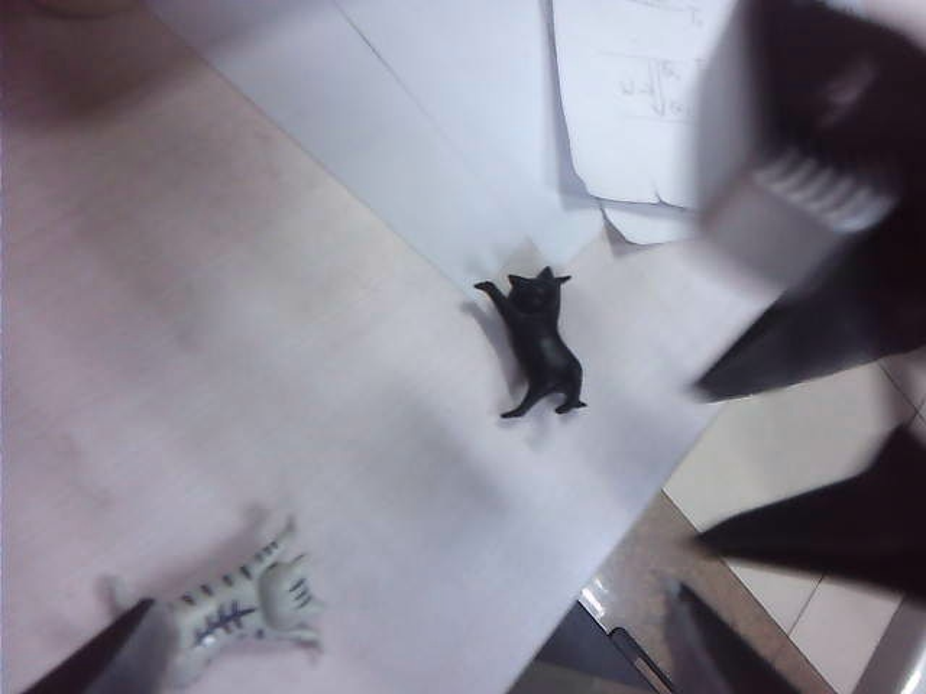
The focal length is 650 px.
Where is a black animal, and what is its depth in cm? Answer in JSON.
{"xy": [528, 310], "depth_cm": 25.2}
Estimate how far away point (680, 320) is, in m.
0.286
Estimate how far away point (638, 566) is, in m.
1.063
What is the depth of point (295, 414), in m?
0.217
